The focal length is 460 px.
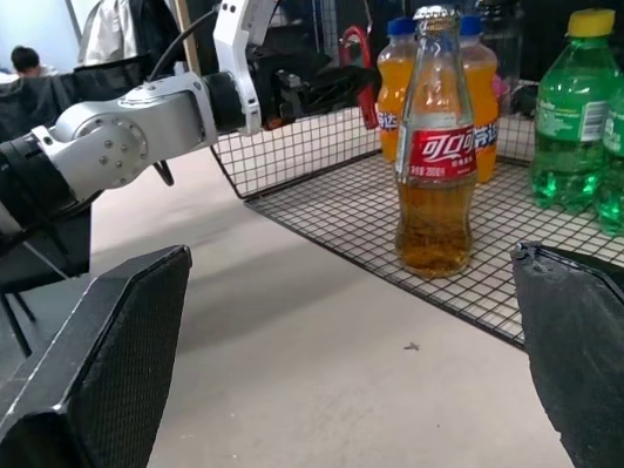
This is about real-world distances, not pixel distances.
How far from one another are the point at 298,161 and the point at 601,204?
0.328 metres

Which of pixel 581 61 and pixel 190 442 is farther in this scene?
pixel 581 61

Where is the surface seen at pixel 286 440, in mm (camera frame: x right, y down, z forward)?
(-13, 106, 239)

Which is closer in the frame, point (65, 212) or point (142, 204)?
point (65, 212)

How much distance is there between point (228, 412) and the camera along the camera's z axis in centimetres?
25.9

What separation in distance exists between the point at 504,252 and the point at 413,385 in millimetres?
155

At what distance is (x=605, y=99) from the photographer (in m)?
0.337

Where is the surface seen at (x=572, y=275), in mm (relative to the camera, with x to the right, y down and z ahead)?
(45, 7, 79)

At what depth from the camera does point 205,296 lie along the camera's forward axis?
1.159 ft

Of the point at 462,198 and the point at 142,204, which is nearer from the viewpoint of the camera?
the point at 462,198

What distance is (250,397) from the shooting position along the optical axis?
0.874ft

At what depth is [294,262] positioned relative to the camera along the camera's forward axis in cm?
38.5

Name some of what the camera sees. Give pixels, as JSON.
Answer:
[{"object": "glass bottle", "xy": [435, 157]}]

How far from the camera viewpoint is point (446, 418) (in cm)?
23.8

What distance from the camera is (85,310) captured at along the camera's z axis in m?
0.070

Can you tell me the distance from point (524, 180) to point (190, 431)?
1.281 ft

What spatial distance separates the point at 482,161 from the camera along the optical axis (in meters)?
0.446

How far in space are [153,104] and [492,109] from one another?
0.975ft
